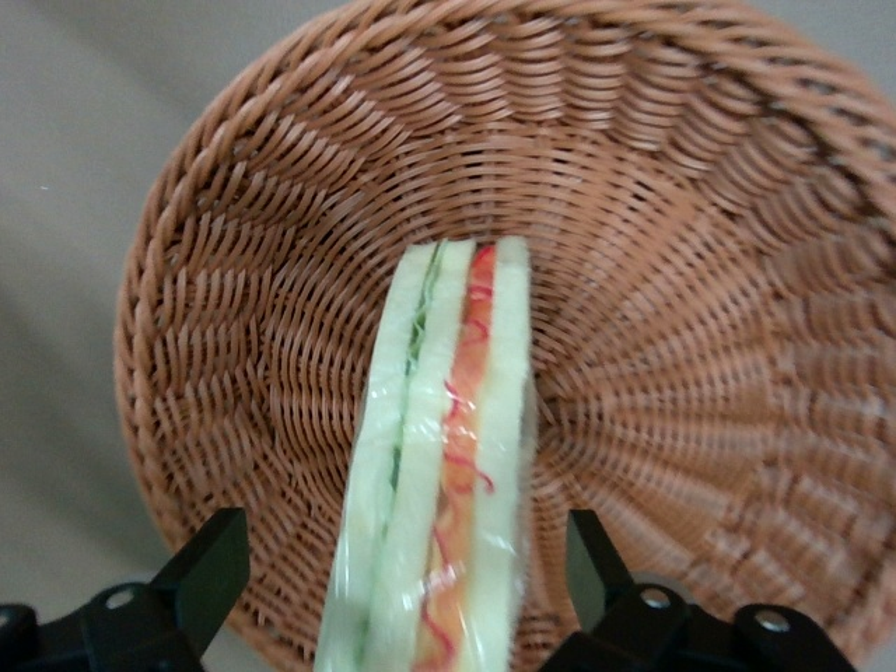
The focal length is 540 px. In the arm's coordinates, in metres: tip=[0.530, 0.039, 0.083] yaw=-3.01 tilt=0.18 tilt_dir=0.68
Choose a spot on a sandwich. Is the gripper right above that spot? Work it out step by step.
Sandwich: pixel (441, 489)
Where the gripper would land: (411, 517)
Gap right in the picture ~ 0.011 m
Gap up in the picture ~ 0.014 m
Picture right, in the arm's axes = (cos(yaw), sin(yaw)) = (cos(-3.01), sin(-3.01)) = (-0.991, -0.131)
Picture up, in the arm's axes = (-sin(yaw), cos(yaw)) = (0.131, -0.991)
Move = gap right * picture right + gap up * picture up = 0.011 * (-0.991, -0.131) + 0.014 * (0.131, -0.991) = (-0.009, -0.015) m
New position = tip + move = (0.530, 0.039) + (-0.009, -0.015) = (0.521, 0.024) m
Length of the move = sqrt((-0.009)**2 + (-0.015)**2) = 0.017 m
Lined up (within 0.02 m)? 0.017 < 0.02, so yes
